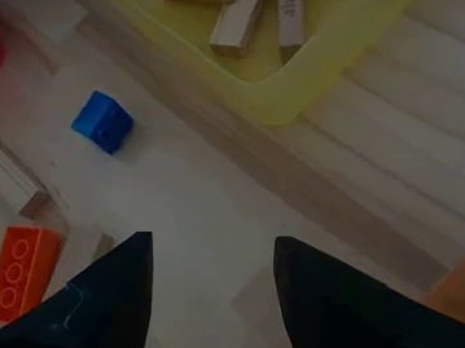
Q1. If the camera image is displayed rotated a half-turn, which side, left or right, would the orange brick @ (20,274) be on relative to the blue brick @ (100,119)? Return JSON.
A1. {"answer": "right"}

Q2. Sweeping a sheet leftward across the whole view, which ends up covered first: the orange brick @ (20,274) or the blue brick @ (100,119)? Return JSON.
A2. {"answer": "the blue brick"}

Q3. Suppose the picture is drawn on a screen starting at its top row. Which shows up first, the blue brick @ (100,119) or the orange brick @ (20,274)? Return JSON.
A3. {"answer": "the blue brick"}

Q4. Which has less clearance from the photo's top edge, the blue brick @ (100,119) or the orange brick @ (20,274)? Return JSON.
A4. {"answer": "the blue brick"}

